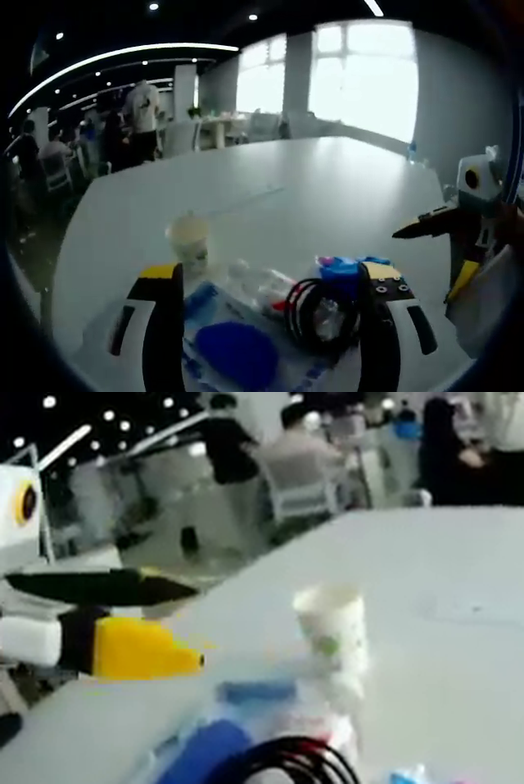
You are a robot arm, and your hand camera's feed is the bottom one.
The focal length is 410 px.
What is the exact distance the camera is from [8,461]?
60.7cm

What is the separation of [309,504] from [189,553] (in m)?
2.347

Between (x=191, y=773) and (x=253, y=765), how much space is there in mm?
103

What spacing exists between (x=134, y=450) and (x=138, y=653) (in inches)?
218.50

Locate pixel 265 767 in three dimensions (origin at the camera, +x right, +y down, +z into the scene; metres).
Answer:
(0.002, 0.104, 0.225)

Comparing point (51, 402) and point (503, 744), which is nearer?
point (503, 744)

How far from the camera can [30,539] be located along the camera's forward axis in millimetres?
230

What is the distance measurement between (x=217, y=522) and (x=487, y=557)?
443.5 cm

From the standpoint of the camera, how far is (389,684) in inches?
14.32

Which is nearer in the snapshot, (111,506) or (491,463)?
(491,463)

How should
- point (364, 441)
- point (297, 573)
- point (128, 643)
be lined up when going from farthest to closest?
point (364, 441) → point (297, 573) → point (128, 643)

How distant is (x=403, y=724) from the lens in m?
0.308

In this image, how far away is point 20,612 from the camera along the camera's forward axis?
6.79 inches

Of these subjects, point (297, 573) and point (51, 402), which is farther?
point (51, 402)

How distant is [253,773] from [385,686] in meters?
0.180

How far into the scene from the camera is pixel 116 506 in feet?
17.145

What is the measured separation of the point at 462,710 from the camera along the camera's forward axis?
0.985 feet

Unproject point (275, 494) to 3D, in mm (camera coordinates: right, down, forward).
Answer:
(100, -717, 3137)

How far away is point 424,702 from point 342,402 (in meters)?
3.382

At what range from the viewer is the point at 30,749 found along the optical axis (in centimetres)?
43.0

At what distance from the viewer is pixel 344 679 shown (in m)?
0.323

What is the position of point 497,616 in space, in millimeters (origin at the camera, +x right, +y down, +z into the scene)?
(269, 22, 424)

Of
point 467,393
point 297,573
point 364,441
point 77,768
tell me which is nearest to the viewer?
point 77,768
